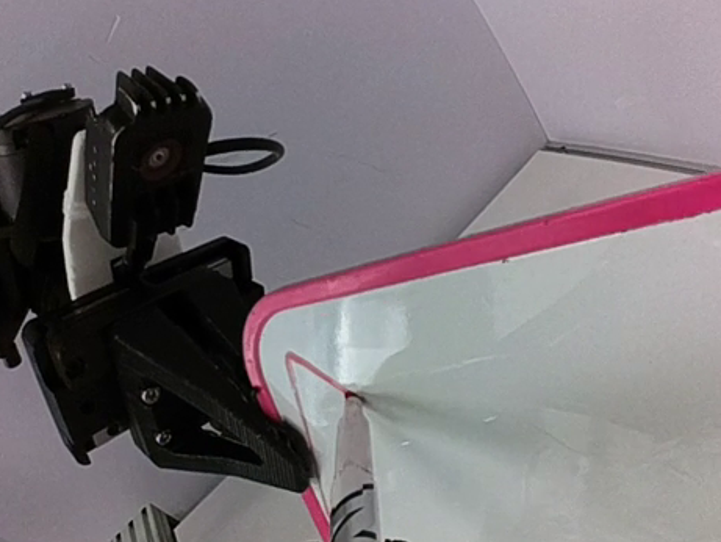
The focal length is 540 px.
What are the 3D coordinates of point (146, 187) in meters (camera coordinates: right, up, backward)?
(-0.066, 0.026, -0.156)

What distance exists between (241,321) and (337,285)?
6.8 centimetres

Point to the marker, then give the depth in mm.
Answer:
(352,484), 105 mm

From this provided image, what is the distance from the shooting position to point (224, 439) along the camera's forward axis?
18.4 cm

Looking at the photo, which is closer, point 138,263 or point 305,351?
point 305,351

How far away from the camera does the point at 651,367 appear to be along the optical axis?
89 mm

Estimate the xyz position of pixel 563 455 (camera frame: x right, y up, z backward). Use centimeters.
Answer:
(4.4, -4.0, -10.6)

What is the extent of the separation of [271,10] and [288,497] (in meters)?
0.529

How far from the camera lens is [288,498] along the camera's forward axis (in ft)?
1.768

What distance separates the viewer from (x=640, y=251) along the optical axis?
8.5 cm

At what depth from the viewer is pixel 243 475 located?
17.3cm

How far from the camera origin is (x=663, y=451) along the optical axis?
92mm

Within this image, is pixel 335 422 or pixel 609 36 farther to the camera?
pixel 609 36

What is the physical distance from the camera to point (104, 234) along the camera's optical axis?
0.523 feet

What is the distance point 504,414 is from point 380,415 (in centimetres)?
3.7

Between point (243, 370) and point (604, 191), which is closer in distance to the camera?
point (243, 370)

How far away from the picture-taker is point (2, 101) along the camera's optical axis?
0.435 metres

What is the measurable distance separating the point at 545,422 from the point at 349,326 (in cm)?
5.3
